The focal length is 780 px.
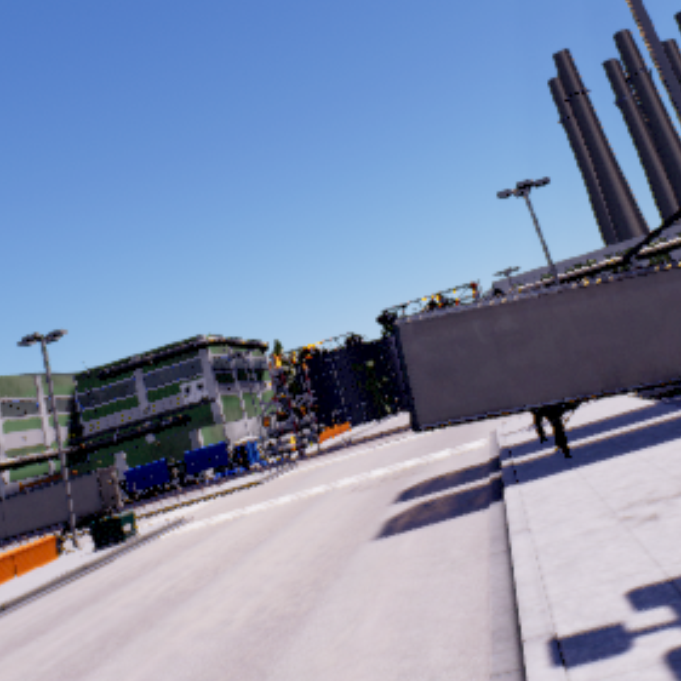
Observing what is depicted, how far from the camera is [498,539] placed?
14106 mm

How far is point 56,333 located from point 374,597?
98.3 ft

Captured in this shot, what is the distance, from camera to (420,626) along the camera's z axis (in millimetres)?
10820

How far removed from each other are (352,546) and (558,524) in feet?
21.5

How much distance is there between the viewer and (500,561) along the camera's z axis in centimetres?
1256

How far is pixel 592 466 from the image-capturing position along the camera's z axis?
56.7 feet

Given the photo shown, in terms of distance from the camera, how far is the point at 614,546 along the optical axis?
10.5 meters

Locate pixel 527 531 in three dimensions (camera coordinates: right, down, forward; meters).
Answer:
(2.87, 2.74, 12.82)

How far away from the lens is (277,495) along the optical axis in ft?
128

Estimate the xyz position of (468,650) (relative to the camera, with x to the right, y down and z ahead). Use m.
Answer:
(1.40, 3.18, 9.35)

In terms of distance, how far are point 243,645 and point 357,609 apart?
1735 millimetres

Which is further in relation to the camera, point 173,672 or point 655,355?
point 655,355

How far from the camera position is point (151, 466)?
240ft

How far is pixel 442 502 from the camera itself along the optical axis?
814 inches

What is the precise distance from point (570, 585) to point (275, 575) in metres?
9.32

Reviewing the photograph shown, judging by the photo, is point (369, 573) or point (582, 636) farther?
point (369, 573)

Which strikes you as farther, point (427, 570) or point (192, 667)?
point (427, 570)

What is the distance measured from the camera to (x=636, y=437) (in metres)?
19.6

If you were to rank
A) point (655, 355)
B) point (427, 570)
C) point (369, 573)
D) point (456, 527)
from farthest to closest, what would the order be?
point (655, 355)
point (456, 527)
point (369, 573)
point (427, 570)

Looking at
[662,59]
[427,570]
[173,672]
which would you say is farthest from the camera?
[427,570]

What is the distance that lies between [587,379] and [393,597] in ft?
29.4

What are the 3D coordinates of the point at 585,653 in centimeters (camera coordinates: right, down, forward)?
(212, 256, 745)

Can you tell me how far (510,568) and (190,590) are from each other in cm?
955
